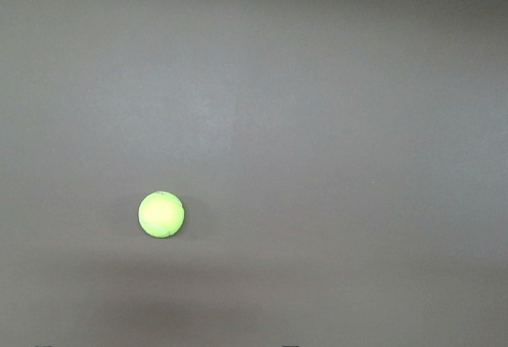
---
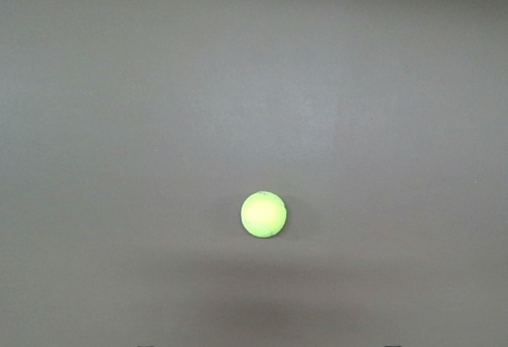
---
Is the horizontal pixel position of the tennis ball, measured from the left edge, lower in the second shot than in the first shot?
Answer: no
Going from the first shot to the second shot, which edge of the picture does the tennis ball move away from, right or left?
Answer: left
